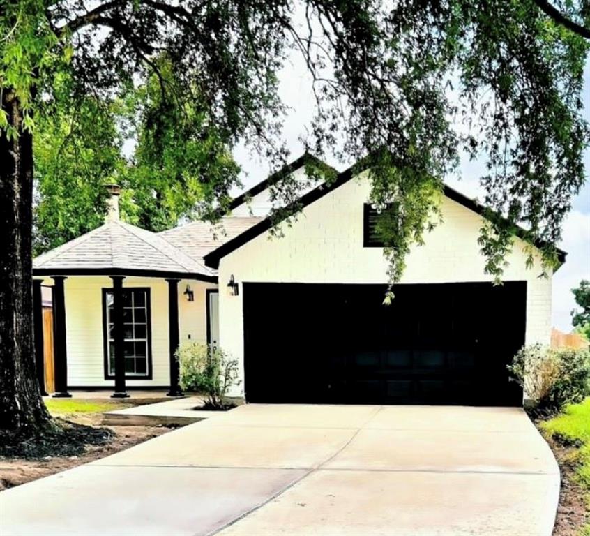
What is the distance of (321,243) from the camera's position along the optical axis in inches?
453

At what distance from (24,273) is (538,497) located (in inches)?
252

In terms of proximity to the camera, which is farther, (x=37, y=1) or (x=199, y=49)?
(x=199, y=49)

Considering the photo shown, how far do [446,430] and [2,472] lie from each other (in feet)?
18.5

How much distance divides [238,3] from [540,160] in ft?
13.8

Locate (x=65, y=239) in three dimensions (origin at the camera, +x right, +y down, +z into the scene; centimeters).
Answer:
(-916, -115, 2481)

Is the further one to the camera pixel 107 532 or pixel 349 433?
pixel 349 433

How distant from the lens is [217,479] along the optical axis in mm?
6035

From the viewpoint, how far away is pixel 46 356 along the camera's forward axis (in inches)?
579

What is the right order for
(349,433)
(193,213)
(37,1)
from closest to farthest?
(37,1) < (349,433) < (193,213)

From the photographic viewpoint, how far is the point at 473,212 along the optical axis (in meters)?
11.0

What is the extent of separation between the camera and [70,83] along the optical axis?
8.37m

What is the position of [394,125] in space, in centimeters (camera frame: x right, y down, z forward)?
(139, -199, 870)

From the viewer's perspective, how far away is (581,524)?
15.3 feet

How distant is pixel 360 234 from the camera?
1135cm

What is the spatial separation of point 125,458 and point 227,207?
492 cm

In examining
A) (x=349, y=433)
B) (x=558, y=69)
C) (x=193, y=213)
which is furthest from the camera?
(x=193, y=213)

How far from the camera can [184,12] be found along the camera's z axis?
8969mm

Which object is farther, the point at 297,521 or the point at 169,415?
the point at 169,415

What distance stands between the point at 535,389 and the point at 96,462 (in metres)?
7.15

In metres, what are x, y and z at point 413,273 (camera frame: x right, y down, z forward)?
(2.15, 0.11, 11.30)

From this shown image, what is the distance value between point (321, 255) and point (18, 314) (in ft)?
18.0

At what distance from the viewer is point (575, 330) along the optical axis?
21.8 m
